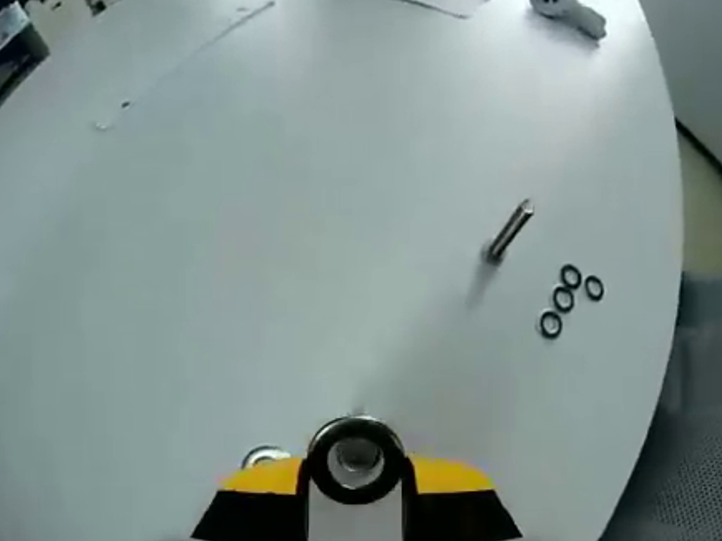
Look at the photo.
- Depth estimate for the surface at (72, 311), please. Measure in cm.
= 21.5
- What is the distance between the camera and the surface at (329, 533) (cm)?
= 16.2
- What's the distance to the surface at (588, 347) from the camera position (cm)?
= 20.4
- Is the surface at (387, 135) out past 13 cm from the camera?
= yes
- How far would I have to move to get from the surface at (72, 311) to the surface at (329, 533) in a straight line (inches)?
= 10.2
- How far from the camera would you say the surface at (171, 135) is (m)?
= 0.281
